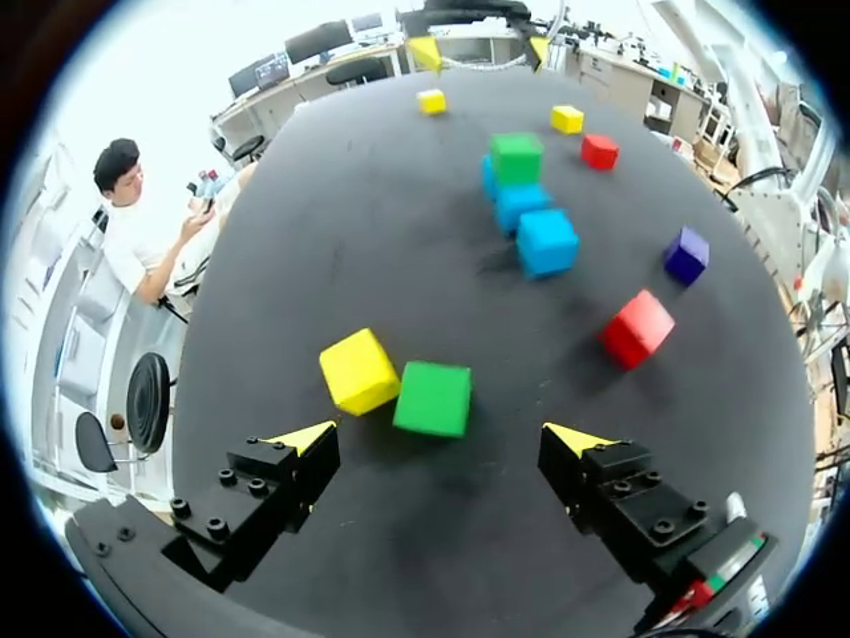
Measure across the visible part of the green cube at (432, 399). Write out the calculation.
Real span ~ 3.2 cm
Opposite edges: (428, 433), (438, 365)
Span in the image = sqrt((438 - 428)**2 + (433 - 365)**2) = 69 px
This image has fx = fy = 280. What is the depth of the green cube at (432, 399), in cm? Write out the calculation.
Distance = focal length * real span / span in the image = 280 * 3.2 / 69 = 13.0 cm
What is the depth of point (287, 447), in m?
0.070
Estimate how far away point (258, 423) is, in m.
0.154
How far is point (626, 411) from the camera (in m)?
0.132
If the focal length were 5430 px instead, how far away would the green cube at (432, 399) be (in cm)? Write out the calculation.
Distance = focal length * real span / span in the image = 5430 * 3.2 / 69 = 251.8 cm
